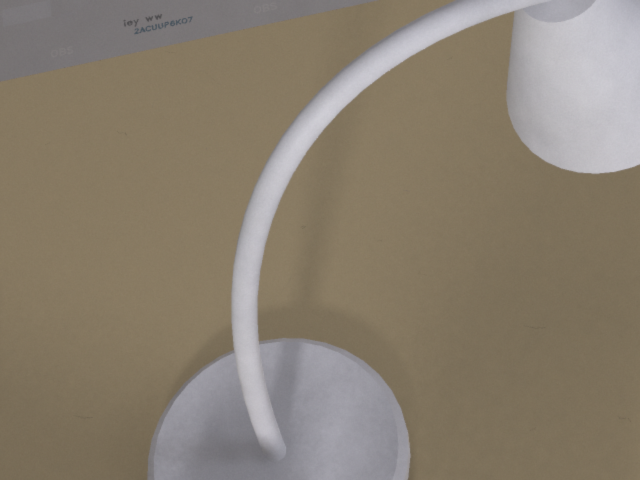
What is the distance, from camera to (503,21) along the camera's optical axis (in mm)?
1078

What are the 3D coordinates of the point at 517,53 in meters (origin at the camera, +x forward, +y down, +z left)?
(0.762, -0.087, -0.092)

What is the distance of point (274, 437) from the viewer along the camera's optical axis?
0.89m

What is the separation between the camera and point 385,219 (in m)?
1.01

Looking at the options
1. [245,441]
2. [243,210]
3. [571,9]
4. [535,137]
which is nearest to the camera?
[571,9]

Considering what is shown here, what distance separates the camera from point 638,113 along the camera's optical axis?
0.76 m

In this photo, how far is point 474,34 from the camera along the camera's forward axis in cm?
107.6

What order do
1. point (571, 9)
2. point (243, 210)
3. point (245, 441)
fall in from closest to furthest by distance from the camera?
1. point (571, 9)
2. point (245, 441)
3. point (243, 210)

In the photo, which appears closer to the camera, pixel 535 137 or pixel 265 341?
pixel 535 137

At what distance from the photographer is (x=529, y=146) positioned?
80.3 cm

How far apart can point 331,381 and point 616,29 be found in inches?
11.78

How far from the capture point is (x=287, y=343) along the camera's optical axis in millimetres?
955

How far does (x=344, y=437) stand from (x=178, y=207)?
0.21m

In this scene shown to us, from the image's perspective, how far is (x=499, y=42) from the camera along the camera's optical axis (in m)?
1.07

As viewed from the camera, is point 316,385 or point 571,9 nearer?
point 571,9

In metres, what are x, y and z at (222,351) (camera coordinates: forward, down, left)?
(0.981, 0.067, 0.059)

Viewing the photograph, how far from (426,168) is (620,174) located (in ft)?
0.39

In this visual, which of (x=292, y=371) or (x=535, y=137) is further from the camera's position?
(x=292, y=371)

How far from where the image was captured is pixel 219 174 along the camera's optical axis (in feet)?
3.45

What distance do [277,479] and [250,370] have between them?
0.10 metres

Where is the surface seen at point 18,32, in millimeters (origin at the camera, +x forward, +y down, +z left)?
(2372, -301, 438)

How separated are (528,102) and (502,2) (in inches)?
3.14

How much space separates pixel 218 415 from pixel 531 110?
0.911 feet
